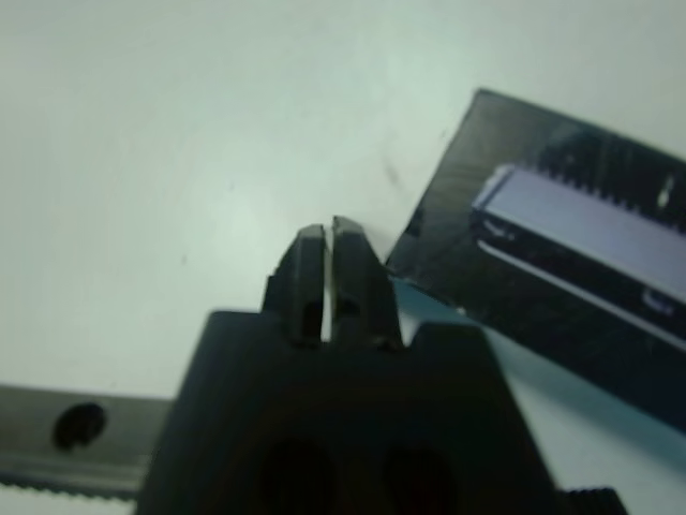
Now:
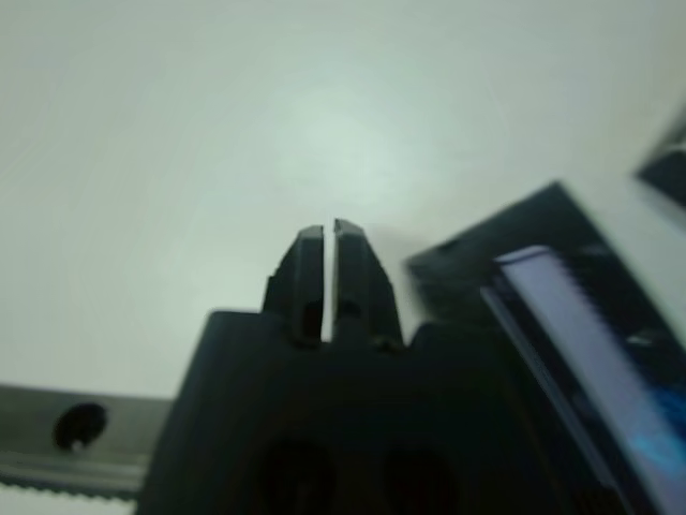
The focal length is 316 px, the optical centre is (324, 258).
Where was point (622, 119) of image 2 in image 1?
out of view
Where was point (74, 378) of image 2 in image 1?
[196, 196]
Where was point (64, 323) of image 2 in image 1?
[191, 129]
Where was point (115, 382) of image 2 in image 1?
[248, 207]
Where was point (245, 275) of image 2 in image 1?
[456, 90]
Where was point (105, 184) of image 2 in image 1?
out of view
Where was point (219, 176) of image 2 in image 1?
out of view
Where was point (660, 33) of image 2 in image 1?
out of view
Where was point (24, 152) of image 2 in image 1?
out of view
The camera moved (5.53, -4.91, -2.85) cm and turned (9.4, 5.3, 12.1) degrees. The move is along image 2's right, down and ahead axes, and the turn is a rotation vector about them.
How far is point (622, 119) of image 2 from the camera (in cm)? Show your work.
Same point in image 1: out of view, so can't triangulate
Depth ~ 11.5 cm
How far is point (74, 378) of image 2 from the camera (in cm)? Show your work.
Same point in image 1: (196, 196)
Lens distortion: small
Without the rotation = (196, 196) rotated by (-9.4, -5.3, -12.1) degrees = (157, 279)
Parallax in y = 279 - 378 = -99 px
Pixels from centre = 279 - 258 = 21 px
Depth = (focal length * move down - pixels from centre * move ahead) / parallax = (316 * (-4.91) - 21 * (-2.85)) / (-99) = (-1551.56 - (-59.85)) / (-99) = -1491.71 / (-99) = 15.1 cm
